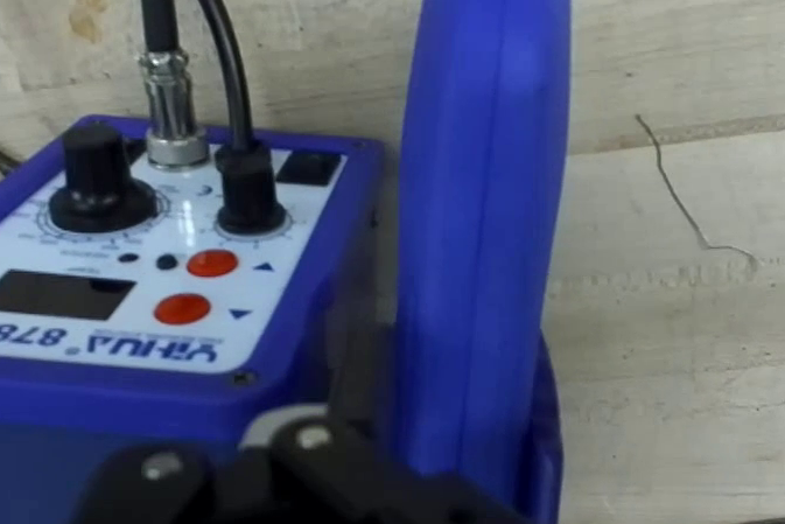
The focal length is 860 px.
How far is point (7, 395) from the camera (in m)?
0.17
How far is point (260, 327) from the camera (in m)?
0.19
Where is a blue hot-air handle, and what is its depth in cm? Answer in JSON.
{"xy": [491, 60], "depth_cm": 17.7}
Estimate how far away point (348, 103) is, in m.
0.28
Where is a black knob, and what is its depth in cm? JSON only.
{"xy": [103, 200], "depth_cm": 21.7}
